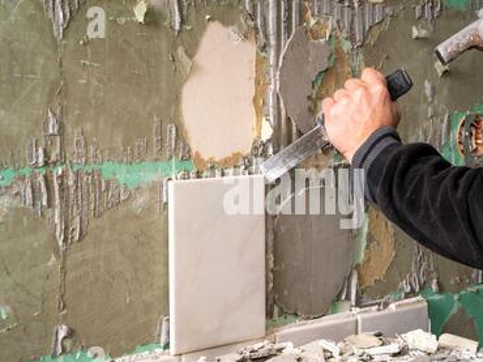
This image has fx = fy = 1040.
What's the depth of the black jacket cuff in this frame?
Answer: 1.48 m
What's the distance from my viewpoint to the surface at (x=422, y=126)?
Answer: 2.11 m
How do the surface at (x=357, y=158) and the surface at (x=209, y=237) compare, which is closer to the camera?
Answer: The surface at (x=357, y=158)
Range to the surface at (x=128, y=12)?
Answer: 1.66 m
